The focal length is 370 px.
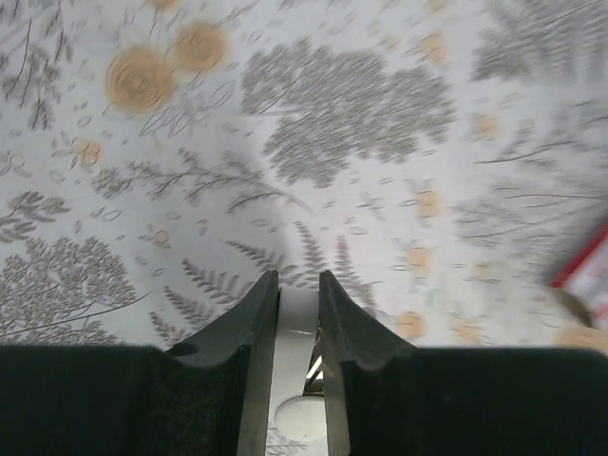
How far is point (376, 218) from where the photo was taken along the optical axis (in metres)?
0.228

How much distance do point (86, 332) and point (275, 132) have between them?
164 millimetres

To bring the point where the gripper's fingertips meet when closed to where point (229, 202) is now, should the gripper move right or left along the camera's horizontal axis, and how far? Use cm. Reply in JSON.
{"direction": "left", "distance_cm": 4.2}

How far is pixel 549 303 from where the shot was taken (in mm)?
238

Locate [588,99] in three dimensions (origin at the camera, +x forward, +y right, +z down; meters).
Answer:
(0.236, 0.183, -0.086)

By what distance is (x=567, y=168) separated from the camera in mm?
236

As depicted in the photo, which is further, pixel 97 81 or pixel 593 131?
pixel 593 131

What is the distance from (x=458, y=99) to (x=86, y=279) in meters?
0.252

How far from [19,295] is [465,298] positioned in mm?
271

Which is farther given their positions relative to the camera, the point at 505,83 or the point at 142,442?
the point at 505,83

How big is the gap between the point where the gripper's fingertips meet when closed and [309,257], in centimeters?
7.7

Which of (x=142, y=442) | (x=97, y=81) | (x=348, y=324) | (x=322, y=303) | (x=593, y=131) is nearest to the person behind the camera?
(x=142, y=442)

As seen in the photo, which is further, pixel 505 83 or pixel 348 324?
pixel 505 83

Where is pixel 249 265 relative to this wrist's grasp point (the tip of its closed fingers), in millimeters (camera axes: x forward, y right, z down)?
(75, -31, 1)

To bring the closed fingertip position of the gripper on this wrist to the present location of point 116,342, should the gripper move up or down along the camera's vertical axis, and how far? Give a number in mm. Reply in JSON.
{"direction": "down", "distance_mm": 47}

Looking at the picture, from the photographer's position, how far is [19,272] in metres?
0.215

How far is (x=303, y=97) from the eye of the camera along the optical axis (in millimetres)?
224

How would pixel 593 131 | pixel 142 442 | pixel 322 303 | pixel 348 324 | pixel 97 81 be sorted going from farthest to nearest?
pixel 593 131
pixel 97 81
pixel 322 303
pixel 348 324
pixel 142 442

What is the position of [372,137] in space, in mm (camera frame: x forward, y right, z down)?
(227, 41, -59)

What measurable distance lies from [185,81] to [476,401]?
229mm

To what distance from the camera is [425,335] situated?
0.232 metres

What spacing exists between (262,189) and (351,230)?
0.060 m

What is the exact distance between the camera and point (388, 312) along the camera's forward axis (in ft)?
0.757

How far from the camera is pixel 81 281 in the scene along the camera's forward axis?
0.217 m

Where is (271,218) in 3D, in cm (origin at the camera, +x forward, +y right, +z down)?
(22.4, -2.1, -0.9)

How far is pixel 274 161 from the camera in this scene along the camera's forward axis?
22.3 centimetres

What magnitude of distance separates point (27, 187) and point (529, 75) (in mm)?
316
